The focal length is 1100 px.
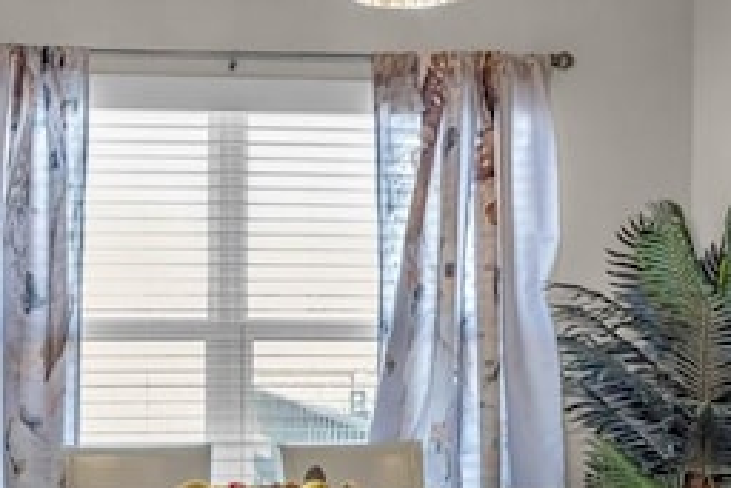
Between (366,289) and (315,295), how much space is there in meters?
0.15

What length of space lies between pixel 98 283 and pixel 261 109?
69 cm

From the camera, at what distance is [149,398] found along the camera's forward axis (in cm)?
317

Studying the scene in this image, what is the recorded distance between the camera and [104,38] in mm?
3180

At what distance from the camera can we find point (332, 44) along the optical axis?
3.30 metres

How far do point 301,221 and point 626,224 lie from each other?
0.97m

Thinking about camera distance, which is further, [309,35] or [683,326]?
[309,35]

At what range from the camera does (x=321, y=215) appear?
10.8 feet

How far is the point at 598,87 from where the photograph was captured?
342 cm

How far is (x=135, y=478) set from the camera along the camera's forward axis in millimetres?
2517

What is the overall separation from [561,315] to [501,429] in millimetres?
381

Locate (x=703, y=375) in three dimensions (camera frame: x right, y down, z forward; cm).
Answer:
(82, 32, 271)

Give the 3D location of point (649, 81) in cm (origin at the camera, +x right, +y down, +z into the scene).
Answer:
(85, -48, 346)

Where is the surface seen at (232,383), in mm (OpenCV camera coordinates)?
(-396, 416, 3229)

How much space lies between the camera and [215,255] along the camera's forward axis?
3251 mm

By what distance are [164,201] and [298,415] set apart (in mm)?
743

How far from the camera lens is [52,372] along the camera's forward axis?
2968 millimetres

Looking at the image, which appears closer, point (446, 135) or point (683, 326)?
point (683, 326)

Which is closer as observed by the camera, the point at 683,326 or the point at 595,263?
the point at 683,326

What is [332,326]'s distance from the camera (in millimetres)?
3285

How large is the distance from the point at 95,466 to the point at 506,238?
138 centimetres
